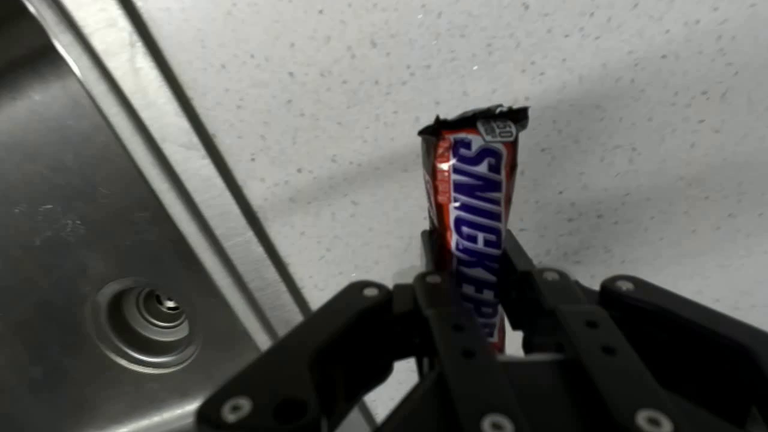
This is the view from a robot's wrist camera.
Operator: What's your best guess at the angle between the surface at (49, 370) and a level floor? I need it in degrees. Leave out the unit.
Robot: 3
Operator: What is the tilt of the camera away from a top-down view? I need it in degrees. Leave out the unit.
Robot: 22
